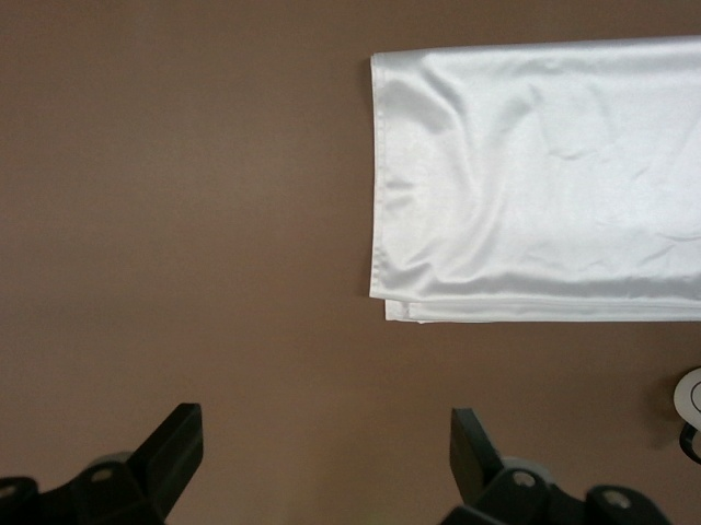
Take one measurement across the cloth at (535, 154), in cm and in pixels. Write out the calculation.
Physical span ≈ 34.9 cm
Opposite edges: (535, 46), (535, 321)
Span in pixels = 321 - 46 = 275 px
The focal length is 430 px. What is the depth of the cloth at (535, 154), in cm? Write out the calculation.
Distance = focal length · physical span / span in pixels = 430 · 34.9 / 275 = 54.6 cm
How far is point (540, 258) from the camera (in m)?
0.559
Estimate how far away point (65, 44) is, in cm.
56.3
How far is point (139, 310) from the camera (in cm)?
61.9
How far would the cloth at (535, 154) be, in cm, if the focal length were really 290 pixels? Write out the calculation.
Distance = focal length · physical span / span in pixels = 290 · 34.9 / 275 = 36.8 cm
